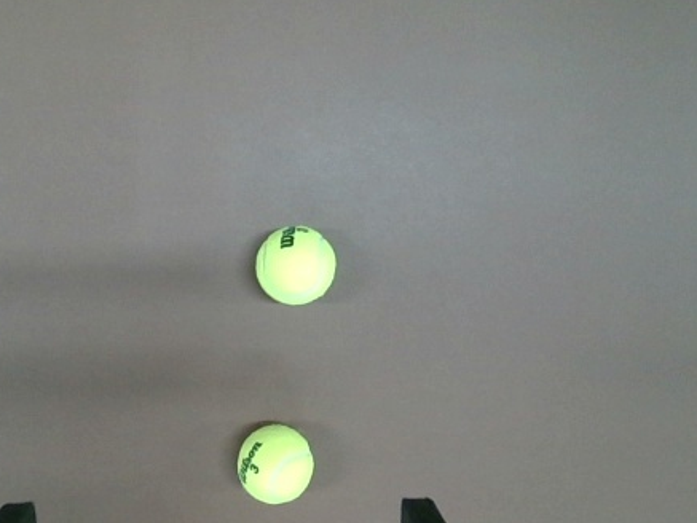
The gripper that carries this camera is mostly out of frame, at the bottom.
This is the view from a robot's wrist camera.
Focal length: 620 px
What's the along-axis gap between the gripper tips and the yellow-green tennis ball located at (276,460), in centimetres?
Something like 34.8 centimetres.

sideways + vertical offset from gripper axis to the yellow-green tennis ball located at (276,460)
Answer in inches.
To line the gripper up with the yellow-green tennis ball located at (276,460) in its own frame, it should move 1.1 inches to the right and 5.1 inches down.

